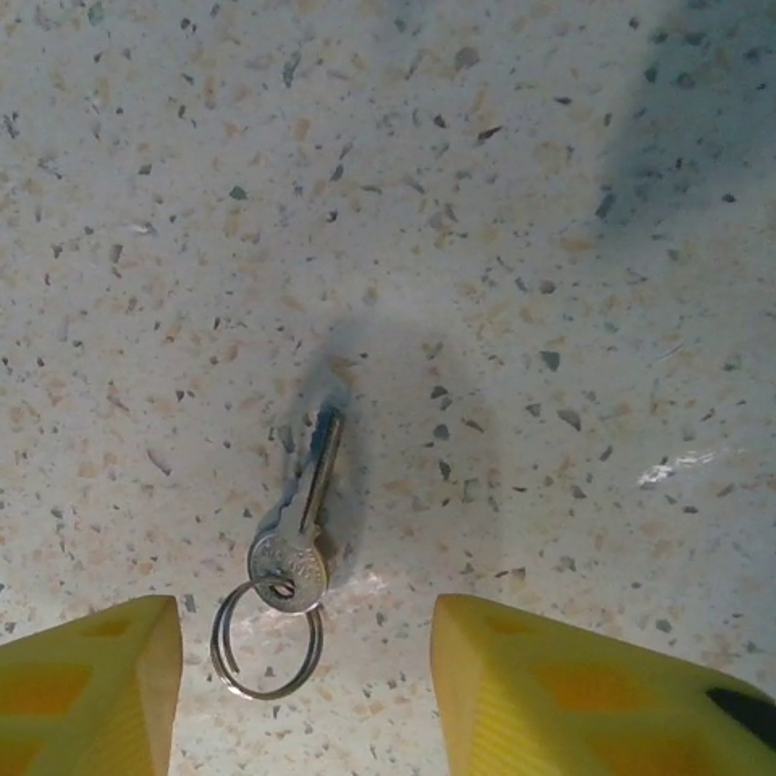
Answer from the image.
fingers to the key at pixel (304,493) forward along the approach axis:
2.6cm
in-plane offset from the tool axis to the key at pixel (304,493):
left 0.0cm / up 0.6cm
